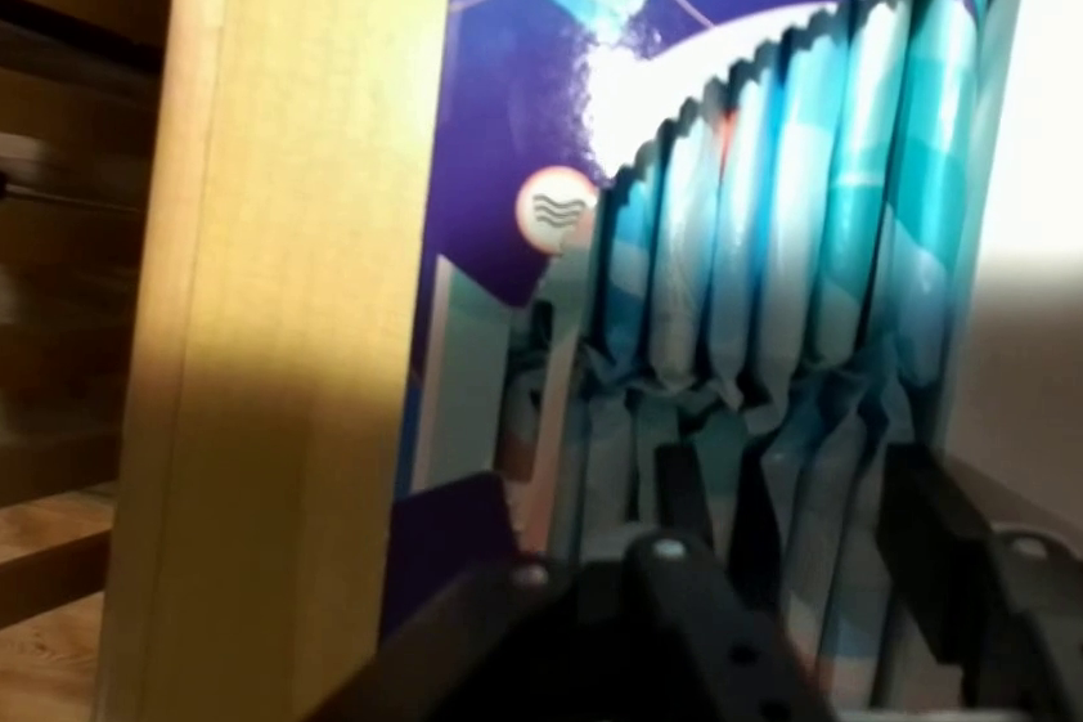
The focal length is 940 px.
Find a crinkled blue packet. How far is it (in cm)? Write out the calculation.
Location: (687, 224)
Edges: (670, 389), (698, 102)
Apparent size = √((698 - 670)² + (389 - 102)²) = 288 px
True size ≈ 5.0 cm
Depth = focal length · true size / apparent size = 940 · 5.0 / 288 = 16.3 cm
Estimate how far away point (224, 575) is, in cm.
32.8
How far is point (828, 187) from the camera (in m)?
0.17
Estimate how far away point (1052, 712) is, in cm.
9.2
